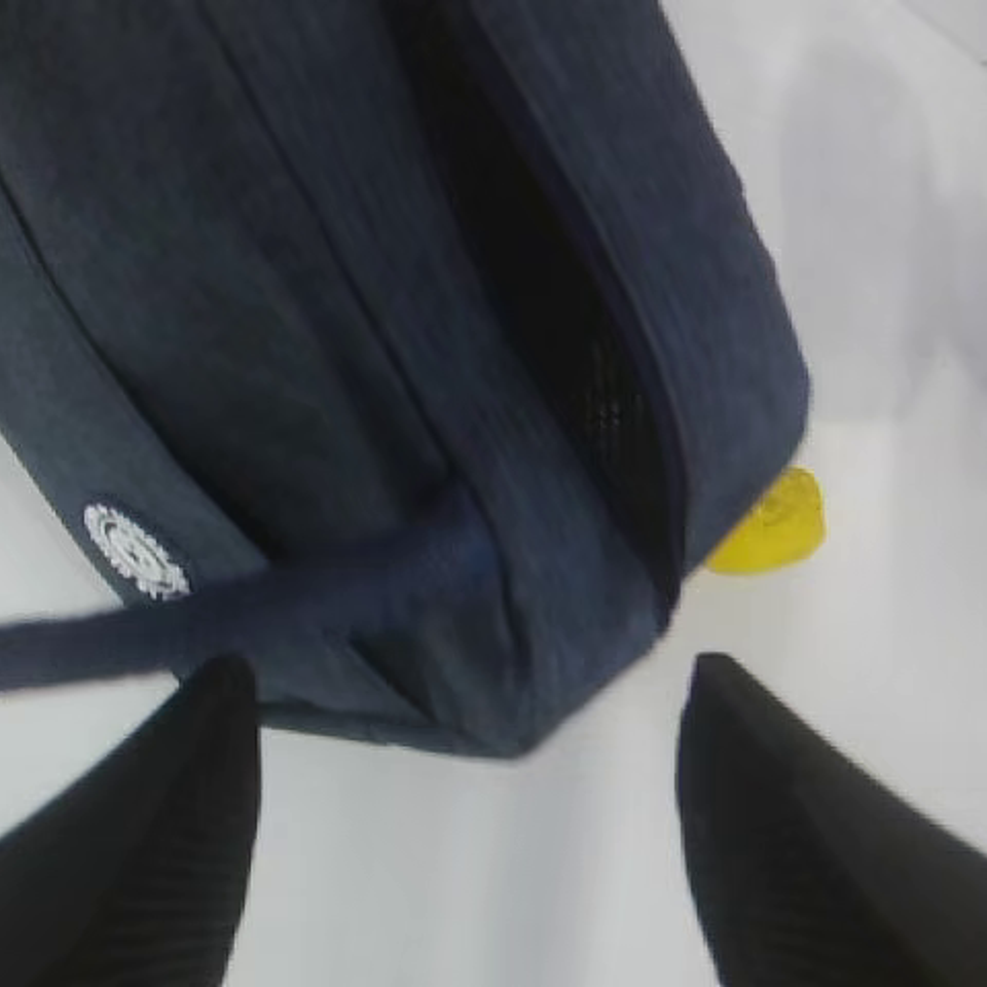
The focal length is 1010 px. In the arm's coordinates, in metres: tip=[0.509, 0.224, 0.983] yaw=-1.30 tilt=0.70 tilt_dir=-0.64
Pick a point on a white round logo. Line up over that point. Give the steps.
White round logo: at (126, 543)
Going straight down, the gripper lands at: (54, 589)
Gap right in the image ≈ 0.000 m
Gap up in the image ≈ 0.016 m
Image right, in the arm's axes = (cos(yaw), sin(yaw)) = (cos(-1.30), sin(-1.30)) = (0.267, -0.964)
Image up, in the arm's axes = (-sin(yaw), cos(yaw)) = (0.964, 0.267)
Move = gap right * image right + gap up * image up = 0.000 * (0.267, -0.964) + 0.016 * (0.964, 0.267) = (0.015, 0.004) m
Goal = tip + move = (0.509, 0.224) + (0.015, 0.004) = (0.524, 0.228) m
Length of the move = sqrt(0.015^2 + 0.004^2) = 0.016 m
Already lined up (within 0.02 m)? 0.016 < 0.02, so yes
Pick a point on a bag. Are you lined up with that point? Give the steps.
Bag: at (362, 313)
Going straight down, the gripper lands at: (54, 589)
Gap right in the image ≈ 0.002 m
Gap up in the image ≈ 0.055 m
Image right, in the arm's axes = (cos(yaw), sin(yaw)) = (cos(-1.30), sin(-1.30)) = (0.267, -0.964)
Image up, in the arm's axes = (-sin(yaw), cos(yaw)) = (0.964, 0.267)
Move = gap right * image right + gap up * image up = 0.002 * (0.267, -0.964) + 0.055 * (0.964, 0.267) = (0.054, 0.013) m
Goal = tip + move = (0.509, 0.224) + (0.054, 0.013) = (0.563, 0.237) m
Length of the move = sqrt(0.054^2 + 0.013^2) = 0.056 m
Lined up (within 0.02 m)? 0.056 >= 0.02, so no
